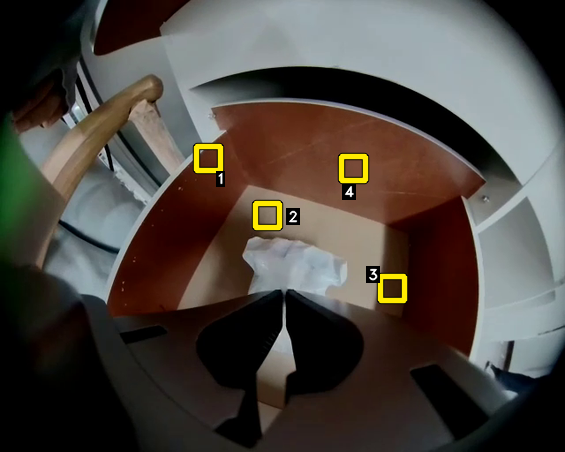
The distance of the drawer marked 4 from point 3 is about 0.156 meters.
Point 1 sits 0.130 meters from the camera.
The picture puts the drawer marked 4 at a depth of 0.122 meters.
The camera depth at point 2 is 0.195 meters.
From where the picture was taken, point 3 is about 0.134 meters away.
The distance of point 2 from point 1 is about 0.108 meters.
